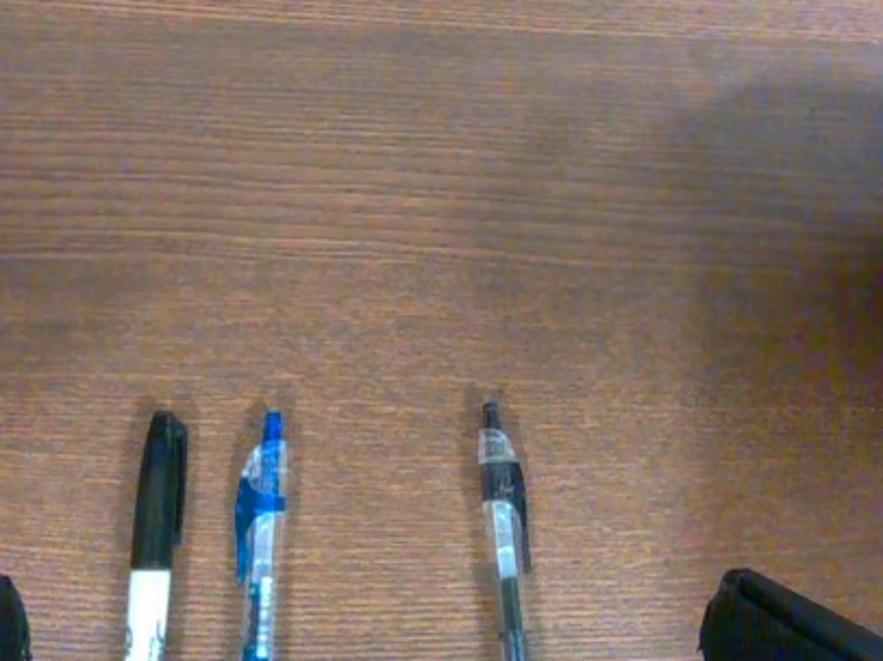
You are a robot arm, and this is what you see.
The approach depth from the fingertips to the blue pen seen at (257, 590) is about 3.8 in.
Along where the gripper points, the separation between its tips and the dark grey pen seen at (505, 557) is 4.2 in.
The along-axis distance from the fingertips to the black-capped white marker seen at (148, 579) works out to 3.7 in.
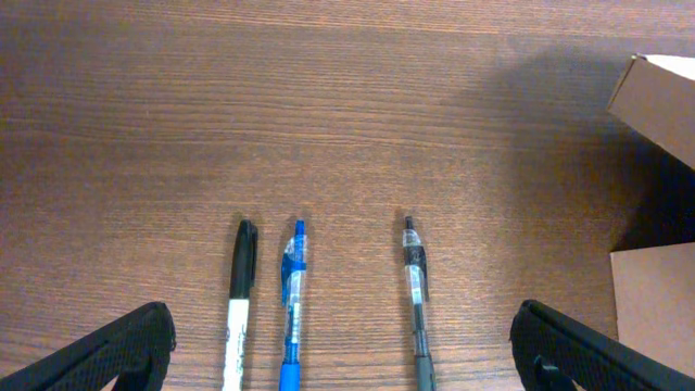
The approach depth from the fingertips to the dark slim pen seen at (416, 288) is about 4.3 in.
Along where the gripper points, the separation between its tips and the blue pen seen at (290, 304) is 3.9 in.
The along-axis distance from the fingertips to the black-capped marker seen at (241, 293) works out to 3.9 in.
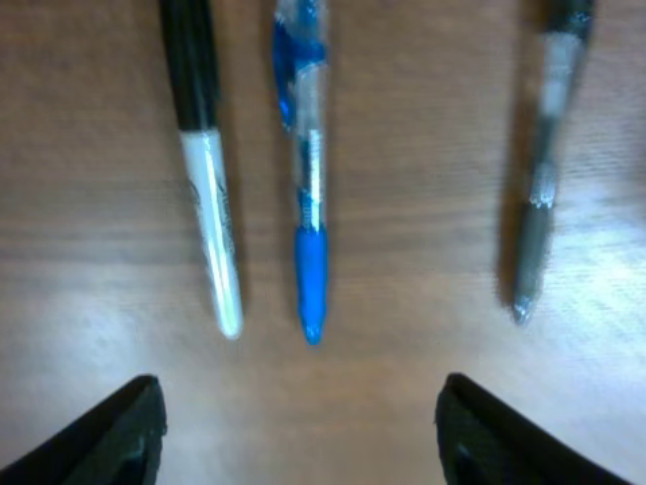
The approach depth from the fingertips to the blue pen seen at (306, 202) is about 2.8 in.
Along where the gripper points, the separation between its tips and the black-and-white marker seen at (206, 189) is 2.6 in.
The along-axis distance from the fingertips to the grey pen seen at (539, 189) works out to 2.9 in.
